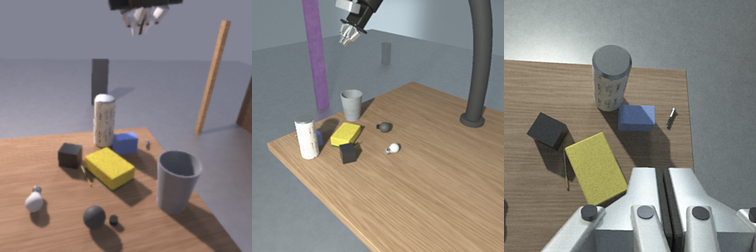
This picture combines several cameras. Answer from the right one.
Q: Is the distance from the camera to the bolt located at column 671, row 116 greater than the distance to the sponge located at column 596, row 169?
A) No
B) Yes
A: B
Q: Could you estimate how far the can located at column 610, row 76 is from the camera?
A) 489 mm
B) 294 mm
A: B
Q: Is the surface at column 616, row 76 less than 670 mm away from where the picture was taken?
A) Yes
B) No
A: A
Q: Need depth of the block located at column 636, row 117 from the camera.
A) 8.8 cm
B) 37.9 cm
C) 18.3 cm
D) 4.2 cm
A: B
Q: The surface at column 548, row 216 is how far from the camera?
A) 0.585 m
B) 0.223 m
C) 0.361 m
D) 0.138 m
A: C
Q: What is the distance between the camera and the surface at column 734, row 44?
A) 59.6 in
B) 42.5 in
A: A
